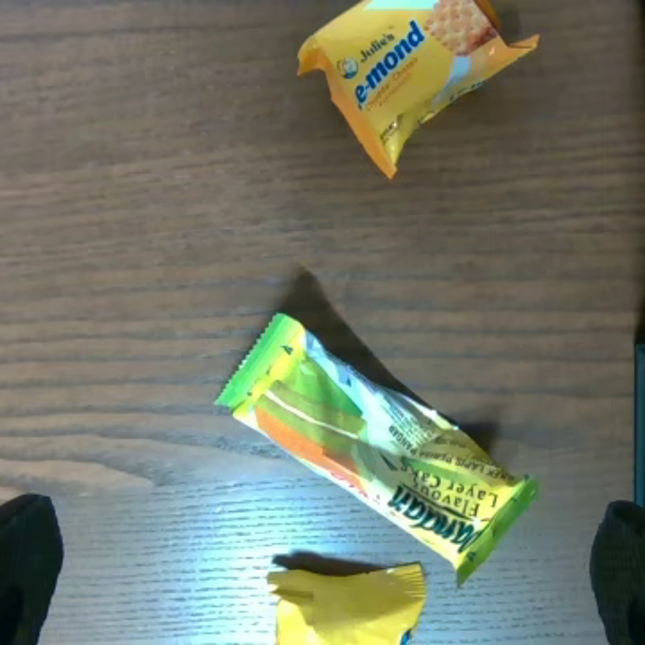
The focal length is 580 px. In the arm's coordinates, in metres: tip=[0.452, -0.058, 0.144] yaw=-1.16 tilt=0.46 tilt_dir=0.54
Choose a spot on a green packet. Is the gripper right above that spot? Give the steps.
Green packet: pixel (375, 441)
Going straight down, the gripper lands at: (339, 412)
Gap right in the picture ≈ 0.013 m
Gap up in the picture ≈ -0.012 m
Picture right, in the arm's axes = (cos(yaw), sin(yaw)) = (cos(-1.16), sin(-1.16)) = (0.399, -0.917)
Picture up, in the arm's axes = (-sin(yaw), cos(yaw)) = (0.917, 0.399)
Move = gap right · picture right + gap up · picture up = 0.013 · (0.399, -0.917) + (-0.012) · (0.917, 0.399) = (-0.006, -0.017) m
New position = tip + move = (0.452, -0.058) + (-0.006, -0.017) = (0.446, -0.075) m
Length of the move = √((-0.006)² + (-0.017)²) = 0.018 m
Lined up (within 0.02 m)? 0.018 < 0.02, so yes
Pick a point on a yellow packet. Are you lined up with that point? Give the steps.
Yellow packet: pixel (339, 610)
Going straight down, the gripper lands at: (339, 412)
Gap right in the picture ≈ 0.000 m
Gap up in the picture ≈ -0.080 m
Picture right, in the arm's axes = (cos(yaw), sin(yaw)) = (cos(-1.16), sin(-1.16)) = (0.399, -0.917)
Picture up, in the arm's axes = (-sin(yaw), cos(yaw)) = (0.917, 0.399)
Move = gap right · picture right + gap up · picture up = 0.000 · (0.399, -0.917) + (-0.080) · (0.917, 0.399) = (-0.073, -0.032) m
New position = tip + move = (0.452, -0.058) + (-0.073, -0.032) = (0.379, -0.090) m
Length of the move = √((-0.073)² + (-0.032)²) = 0.080 m
Lined up (within 0.02 m)? 0.080 ≥ 0.02, so no
